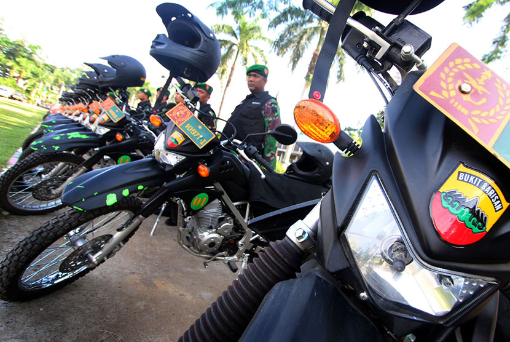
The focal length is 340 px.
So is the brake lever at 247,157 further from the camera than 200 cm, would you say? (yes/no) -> no
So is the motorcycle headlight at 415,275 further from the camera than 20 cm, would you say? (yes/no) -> yes
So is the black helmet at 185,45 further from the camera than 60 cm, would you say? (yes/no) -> yes
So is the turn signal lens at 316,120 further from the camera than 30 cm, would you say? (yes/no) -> yes
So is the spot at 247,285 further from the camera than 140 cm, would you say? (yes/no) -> no
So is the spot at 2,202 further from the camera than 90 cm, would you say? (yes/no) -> yes
